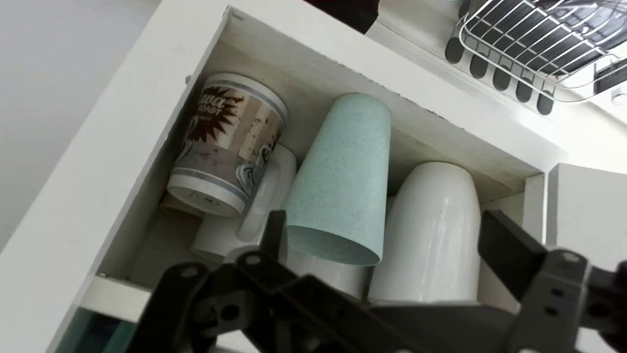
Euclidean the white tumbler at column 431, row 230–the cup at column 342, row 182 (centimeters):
12
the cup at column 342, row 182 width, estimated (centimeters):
7
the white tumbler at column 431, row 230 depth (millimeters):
332
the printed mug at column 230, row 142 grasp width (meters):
0.07
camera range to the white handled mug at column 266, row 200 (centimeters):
35
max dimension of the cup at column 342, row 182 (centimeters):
14
